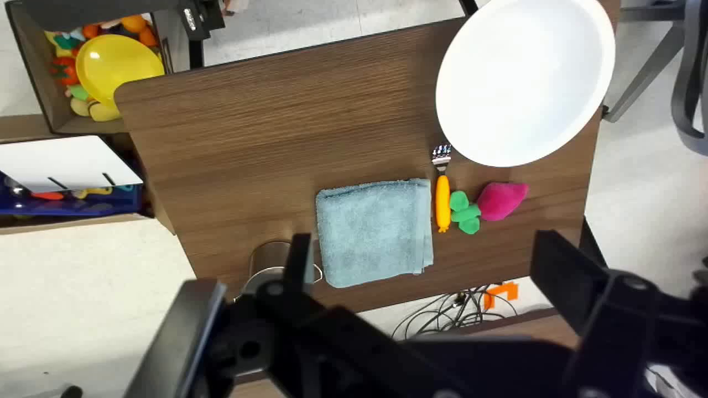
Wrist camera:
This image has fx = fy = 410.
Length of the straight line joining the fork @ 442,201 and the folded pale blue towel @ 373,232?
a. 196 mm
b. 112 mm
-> b. 112 mm
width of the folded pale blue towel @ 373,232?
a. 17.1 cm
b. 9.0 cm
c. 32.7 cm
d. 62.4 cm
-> a. 17.1 cm
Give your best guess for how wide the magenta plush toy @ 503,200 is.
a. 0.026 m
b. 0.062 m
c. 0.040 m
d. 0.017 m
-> b. 0.062 m
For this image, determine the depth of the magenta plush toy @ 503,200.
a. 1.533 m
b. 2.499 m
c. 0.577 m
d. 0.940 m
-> c. 0.577 m
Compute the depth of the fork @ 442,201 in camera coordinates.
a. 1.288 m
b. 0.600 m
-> b. 0.600 m
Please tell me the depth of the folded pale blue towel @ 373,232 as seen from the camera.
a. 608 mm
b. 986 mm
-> a. 608 mm
